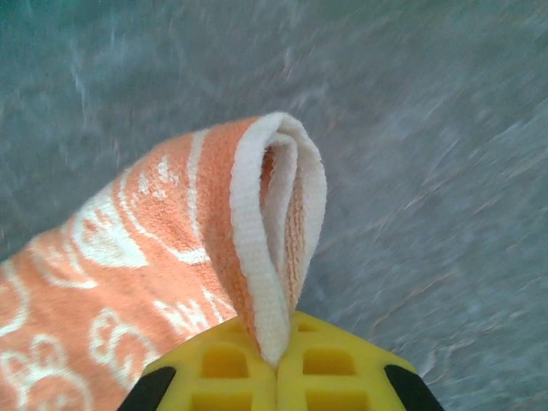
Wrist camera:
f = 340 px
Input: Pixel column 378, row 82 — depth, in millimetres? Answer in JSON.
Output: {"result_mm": 211}
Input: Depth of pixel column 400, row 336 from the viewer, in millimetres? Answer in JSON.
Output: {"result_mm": 197}
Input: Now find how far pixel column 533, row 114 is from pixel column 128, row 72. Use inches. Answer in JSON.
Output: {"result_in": 10.2}
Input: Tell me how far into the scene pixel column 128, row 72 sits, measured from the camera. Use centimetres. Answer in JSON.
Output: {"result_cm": 21.6}
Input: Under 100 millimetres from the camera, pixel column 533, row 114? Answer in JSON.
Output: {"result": false}
